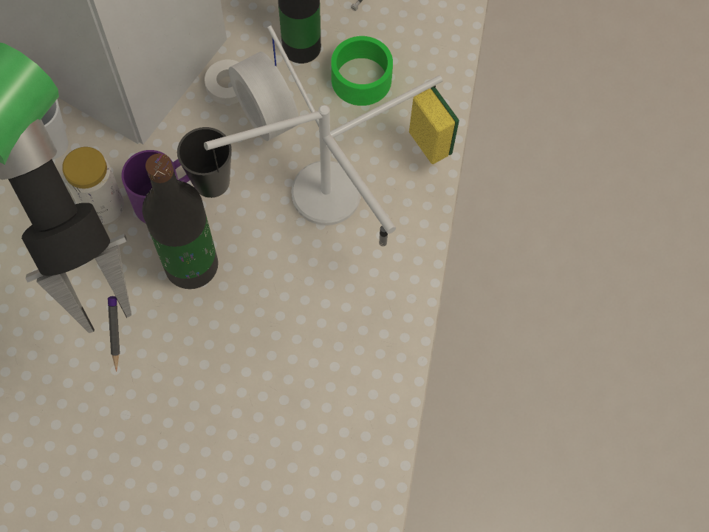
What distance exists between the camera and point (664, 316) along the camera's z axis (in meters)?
2.389

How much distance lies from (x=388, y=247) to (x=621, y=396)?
96.4cm

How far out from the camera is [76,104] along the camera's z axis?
1.629 meters

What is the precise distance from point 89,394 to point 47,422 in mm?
65

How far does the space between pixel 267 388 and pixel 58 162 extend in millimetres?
465

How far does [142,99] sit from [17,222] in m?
0.254

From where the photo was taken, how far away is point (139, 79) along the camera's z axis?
1.502m

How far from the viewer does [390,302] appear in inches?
60.29

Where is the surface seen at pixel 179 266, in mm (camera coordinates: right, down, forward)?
(-233, 0, 1458)

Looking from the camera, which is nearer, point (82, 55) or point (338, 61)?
point (82, 55)

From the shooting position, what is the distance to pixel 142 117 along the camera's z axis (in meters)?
1.573

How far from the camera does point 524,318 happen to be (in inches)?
93.87

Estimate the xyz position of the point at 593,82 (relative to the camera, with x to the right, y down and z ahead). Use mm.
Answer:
(568, -436, 2612)

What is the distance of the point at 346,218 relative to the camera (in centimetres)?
157.1

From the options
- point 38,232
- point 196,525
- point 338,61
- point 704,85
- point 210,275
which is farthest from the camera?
point 704,85

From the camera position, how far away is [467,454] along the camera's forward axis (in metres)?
2.269

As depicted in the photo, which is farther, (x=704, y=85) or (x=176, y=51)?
(x=704, y=85)
